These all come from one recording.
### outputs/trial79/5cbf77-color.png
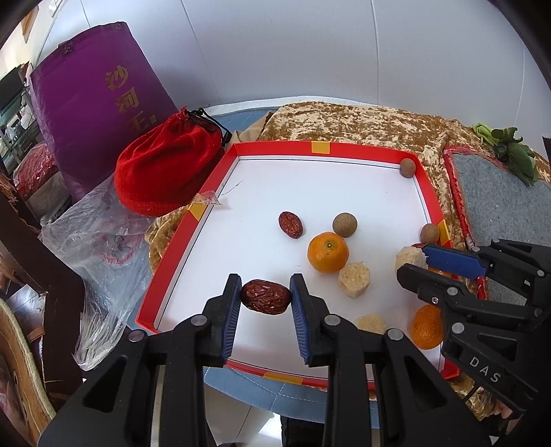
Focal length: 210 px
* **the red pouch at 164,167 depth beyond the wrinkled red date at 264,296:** 5 inches
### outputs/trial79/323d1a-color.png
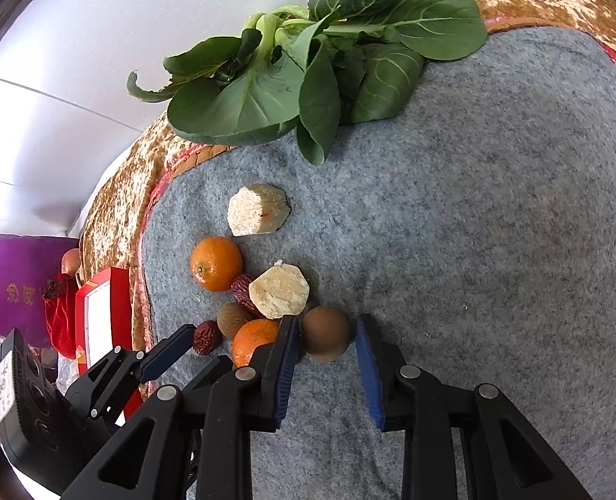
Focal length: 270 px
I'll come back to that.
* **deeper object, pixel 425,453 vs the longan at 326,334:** the longan at 326,334
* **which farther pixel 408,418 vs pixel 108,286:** pixel 108,286
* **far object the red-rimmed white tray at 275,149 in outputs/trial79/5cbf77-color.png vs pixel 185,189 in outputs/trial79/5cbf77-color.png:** the red-rimmed white tray at 275,149 in outputs/trial79/5cbf77-color.png
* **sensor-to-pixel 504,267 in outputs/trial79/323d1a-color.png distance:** 3 inches
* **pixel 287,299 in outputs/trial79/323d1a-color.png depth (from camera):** 5 inches
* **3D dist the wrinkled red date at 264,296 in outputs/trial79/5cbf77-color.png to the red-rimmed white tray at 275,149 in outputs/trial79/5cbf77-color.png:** 9 inches
